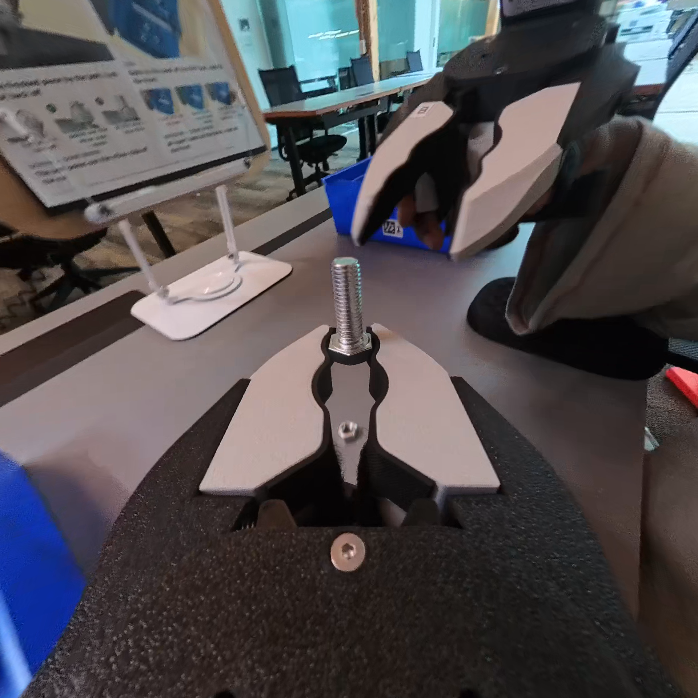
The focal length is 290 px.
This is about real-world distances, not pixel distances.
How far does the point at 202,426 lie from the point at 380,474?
49 millimetres

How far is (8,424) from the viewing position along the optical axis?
1.037 feet

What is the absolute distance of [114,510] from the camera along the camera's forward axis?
9.34 inches

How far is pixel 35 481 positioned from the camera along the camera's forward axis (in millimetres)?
263

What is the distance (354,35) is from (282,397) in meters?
6.765

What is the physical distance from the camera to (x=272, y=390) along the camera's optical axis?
0.296 feet

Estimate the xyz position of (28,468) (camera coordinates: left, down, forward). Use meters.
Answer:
(0.299, 0.112, 0.273)

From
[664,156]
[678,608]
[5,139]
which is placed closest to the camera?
[678,608]

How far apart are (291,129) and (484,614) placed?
9.549 feet

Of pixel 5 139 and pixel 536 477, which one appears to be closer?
pixel 536 477

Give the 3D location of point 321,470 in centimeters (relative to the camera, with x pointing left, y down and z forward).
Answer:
(0.7, 3.0, 7.2)

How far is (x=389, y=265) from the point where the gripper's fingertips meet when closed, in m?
0.367

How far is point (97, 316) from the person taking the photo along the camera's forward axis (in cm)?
46.2

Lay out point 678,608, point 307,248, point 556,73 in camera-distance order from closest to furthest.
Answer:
point 556,73
point 678,608
point 307,248

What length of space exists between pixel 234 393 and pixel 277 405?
1.6 centimetres

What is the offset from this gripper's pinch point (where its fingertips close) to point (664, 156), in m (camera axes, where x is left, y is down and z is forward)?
(-0.194, -0.110, 0.036)

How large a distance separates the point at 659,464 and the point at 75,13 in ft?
2.093

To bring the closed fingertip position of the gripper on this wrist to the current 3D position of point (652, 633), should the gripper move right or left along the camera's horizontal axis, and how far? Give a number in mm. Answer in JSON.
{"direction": "right", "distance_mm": 165}

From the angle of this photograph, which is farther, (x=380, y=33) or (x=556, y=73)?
(x=380, y=33)

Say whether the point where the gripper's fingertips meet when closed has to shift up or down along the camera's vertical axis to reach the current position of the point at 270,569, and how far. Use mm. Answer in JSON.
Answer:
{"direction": "down", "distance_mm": 45}

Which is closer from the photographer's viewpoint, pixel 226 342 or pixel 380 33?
pixel 226 342

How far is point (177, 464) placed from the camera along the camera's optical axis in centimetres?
6.9

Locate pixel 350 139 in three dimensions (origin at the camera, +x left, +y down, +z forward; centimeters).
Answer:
(-2.1, -338.5, 473.0)

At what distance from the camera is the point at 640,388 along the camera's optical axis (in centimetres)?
26.8

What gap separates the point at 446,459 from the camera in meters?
0.069

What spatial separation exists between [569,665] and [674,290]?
293 millimetres

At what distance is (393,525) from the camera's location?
7.91 inches
